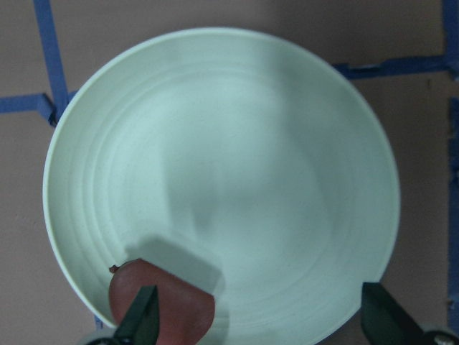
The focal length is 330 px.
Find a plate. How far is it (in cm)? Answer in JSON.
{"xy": [217, 157], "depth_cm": 20.4}
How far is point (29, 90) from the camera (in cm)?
20.3
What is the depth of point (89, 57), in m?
0.199
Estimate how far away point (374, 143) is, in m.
0.182
